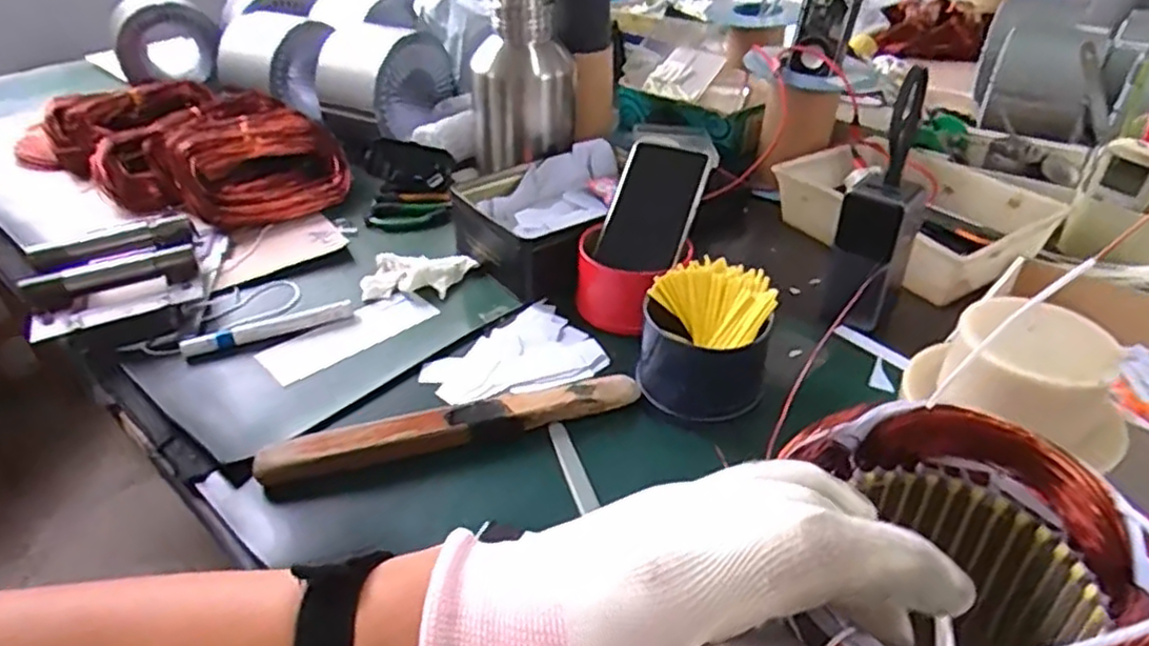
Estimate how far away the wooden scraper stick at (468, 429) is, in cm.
53.1
